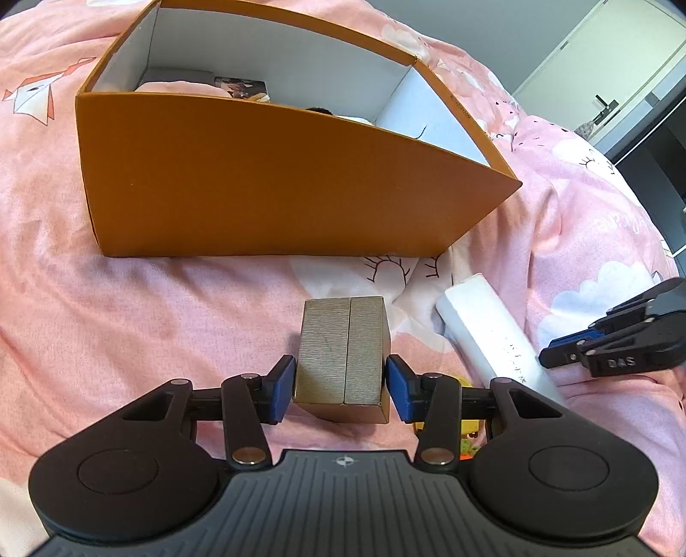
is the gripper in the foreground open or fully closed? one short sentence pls It's partly open, with its jaws on either side of a small box.
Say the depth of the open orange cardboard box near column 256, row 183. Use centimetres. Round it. 16
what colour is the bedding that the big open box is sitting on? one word Pink
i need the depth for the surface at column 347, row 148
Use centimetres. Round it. 16
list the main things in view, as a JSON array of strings ["open orange-brown box", "small grey-brown box", "white box", "small yellow object", "pink patterned bedding", "black gripper with blue pads", "second black gripper", "white door"]
